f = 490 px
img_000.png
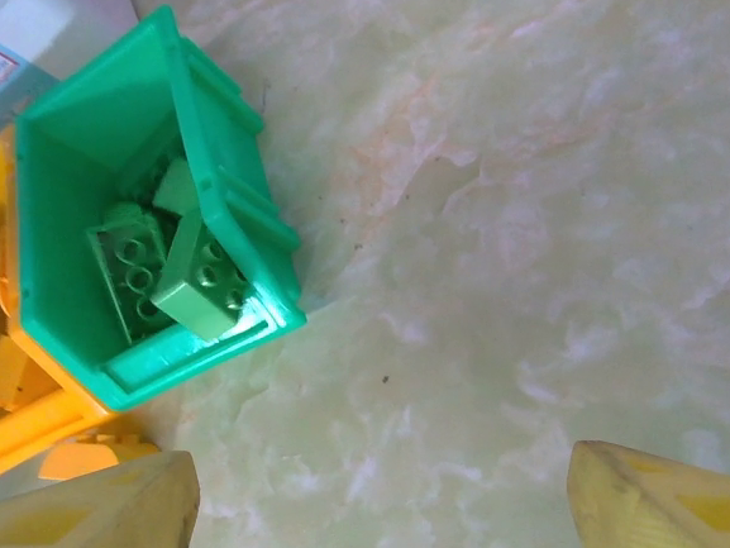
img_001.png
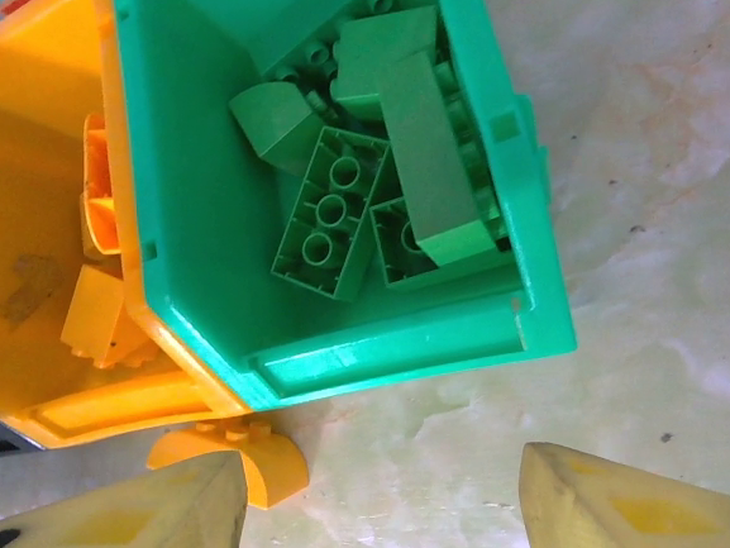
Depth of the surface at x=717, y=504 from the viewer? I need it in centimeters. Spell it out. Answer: six centimetres
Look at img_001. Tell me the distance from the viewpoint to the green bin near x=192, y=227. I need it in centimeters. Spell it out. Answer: seventeen centimetres
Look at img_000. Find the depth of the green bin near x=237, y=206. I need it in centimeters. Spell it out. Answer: twenty-two centimetres
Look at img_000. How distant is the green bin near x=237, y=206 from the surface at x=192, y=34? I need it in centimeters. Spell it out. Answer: twenty-three centimetres
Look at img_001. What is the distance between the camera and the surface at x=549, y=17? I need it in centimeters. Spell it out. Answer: nineteen centimetres
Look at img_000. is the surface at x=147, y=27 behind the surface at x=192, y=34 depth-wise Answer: no
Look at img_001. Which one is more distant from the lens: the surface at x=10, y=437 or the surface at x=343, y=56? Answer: the surface at x=10, y=437
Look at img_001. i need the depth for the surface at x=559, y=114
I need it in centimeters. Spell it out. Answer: nineteen centimetres
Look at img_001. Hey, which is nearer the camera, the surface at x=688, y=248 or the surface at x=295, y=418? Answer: the surface at x=688, y=248
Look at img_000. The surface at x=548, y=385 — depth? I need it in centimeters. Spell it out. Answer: twenty-one centimetres
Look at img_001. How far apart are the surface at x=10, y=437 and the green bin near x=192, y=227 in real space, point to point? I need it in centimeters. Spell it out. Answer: seventeen centimetres
